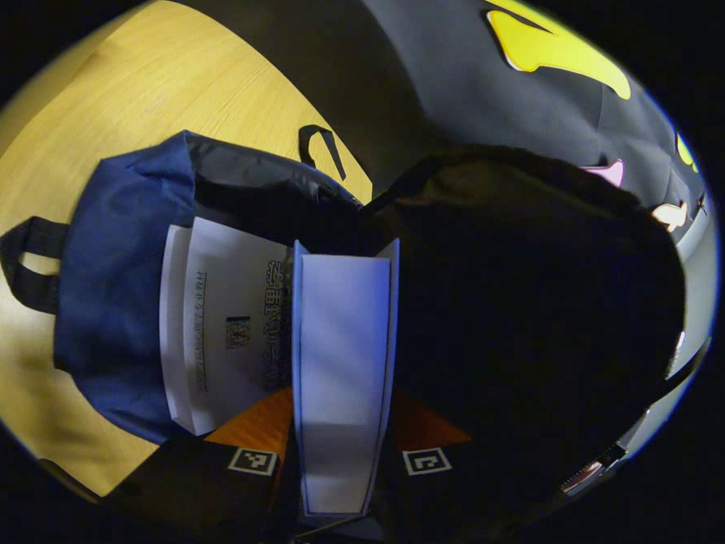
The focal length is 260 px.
Give the depth of the surface at (x=227, y=331) relative to the camera. (in cm)
Answer: 14.7cm
The surface at (x=148, y=374) — depth (cm)?
Answer: 12.1cm
how far away is the surface at (x=337, y=402) from the camera in this shot
(in cm)
Answer: 9.3cm
I wonder if the surface at (x=275, y=456) is further away from the camera than the surface at (x=162, y=116). (Y/N)
Answer: N
the depth at the surface at (x=201, y=451) (cm)?
Answer: 5.4cm
